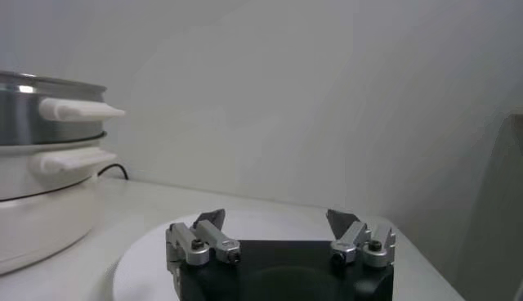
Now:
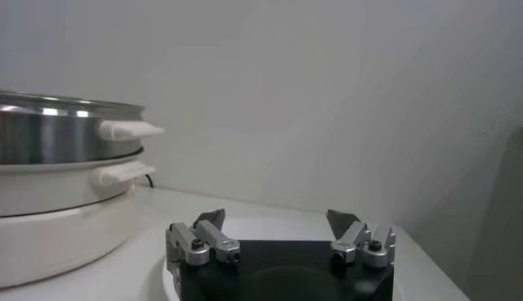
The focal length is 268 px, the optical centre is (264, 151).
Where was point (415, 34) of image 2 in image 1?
[406, 16]
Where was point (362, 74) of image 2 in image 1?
[350, 58]
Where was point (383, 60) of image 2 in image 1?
[372, 44]
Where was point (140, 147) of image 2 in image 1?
[102, 132]
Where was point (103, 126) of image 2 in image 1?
[44, 103]
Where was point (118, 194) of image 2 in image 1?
[72, 184]
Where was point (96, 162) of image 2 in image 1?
[39, 146]
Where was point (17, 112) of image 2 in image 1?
out of view
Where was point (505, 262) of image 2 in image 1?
[495, 257]
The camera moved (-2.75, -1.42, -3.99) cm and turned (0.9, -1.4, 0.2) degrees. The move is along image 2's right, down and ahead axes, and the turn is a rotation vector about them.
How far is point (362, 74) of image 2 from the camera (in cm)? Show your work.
In image 1: (350, 58)
Lens distortion: small
Without the rotation = (350, 58) rotated by (-0.9, 1.4, -0.2) degrees = (356, 62)
Disparity in y = 62 - 74 = -12 px
Pixels from centre = 62 - 151 = -89 px
Depth = (focal length * move down - pixels from centre * move ahead) / disparity = (268 * (-1.42) - (-89) * (-3.99)) / (-12) = (-380.56 - 355.11) / (-12) = -735.67 / (-12) = 61.3 cm
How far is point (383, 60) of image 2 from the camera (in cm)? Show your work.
In image 1: (372, 44)
Lens distortion: small
Without the rotation = (372, 44) rotated by (-0.9, 1.4, -0.2) degrees = (379, 47)
Disparity in y = 47 - 60 = -13 px
Pixels from centre = 47 - 151 = -104 px
Depth = (focal length * move down - pixels from centre * move ahead) / disparity = (268 * (-1.42) - (-104) * (-3.99)) / (-13) = (-380.56 - 414.96) / (-13) = -795.52 / (-13) = 61.2 cm
